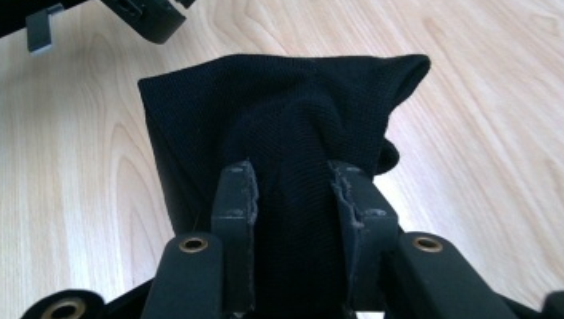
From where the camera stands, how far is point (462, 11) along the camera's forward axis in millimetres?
241

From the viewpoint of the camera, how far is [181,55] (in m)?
0.258

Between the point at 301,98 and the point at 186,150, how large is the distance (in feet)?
0.121

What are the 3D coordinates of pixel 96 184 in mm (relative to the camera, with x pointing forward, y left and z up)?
(220, 122, -16)

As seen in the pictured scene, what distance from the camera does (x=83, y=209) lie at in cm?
21.3

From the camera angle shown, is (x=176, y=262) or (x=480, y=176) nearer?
(x=176, y=262)

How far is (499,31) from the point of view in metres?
0.231

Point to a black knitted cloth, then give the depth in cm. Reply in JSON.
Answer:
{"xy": [283, 101], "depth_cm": 10.0}

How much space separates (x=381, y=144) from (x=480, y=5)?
0.647 feet

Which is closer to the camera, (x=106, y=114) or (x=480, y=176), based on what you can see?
(x=480, y=176)

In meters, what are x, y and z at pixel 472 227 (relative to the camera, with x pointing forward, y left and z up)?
(0.181, -0.097, -0.035)

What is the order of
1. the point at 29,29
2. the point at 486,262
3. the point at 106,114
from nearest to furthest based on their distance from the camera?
the point at 486,262, the point at 106,114, the point at 29,29

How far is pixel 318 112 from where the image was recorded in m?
0.097

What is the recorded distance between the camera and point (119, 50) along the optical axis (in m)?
0.268

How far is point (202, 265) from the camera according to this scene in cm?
6.2

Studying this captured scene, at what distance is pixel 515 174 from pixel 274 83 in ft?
0.510

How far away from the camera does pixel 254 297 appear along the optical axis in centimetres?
8.3

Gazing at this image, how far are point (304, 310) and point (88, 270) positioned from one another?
0.167 m
